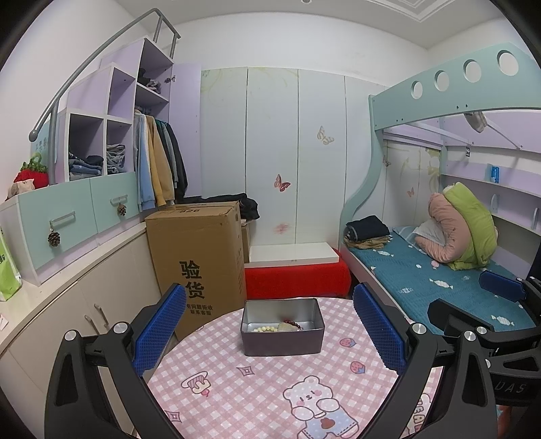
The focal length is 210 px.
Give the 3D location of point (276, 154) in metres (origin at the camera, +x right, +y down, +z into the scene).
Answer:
(0.039, -0.557, 1.551)

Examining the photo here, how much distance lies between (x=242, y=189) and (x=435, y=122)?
201.0cm

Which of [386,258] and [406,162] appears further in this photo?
[406,162]

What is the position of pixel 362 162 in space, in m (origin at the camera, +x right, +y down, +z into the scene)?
(0.771, -0.539, 1.587)

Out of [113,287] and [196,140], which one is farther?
[196,140]

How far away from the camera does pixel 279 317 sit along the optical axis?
423mm

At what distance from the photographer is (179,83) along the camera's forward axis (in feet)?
4.100

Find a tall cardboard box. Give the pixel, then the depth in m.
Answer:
[200, 256], 0.957 m

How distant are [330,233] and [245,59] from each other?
5.478ft

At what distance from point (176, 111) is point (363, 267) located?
1.778 meters

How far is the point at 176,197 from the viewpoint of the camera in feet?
4.515

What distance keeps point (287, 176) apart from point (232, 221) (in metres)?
0.781

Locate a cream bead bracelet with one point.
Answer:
[262, 329]

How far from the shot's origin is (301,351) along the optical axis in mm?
335

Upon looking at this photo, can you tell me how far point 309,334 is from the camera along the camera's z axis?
325 millimetres

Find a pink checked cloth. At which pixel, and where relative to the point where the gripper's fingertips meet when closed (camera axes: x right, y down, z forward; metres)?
(256,388), offset (-0.024, 0.229, 0.134)

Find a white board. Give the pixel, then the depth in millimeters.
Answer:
(293, 253), 1573 millimeters

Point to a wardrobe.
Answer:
(68, 236)

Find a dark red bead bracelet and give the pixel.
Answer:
(293, 324)

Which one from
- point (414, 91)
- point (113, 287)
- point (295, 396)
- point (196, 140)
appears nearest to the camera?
point (295, 396)

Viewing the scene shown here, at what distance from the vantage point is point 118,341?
5.5 centimetres

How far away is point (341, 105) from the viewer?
4.748 ft

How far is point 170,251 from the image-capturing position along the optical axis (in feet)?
3.104
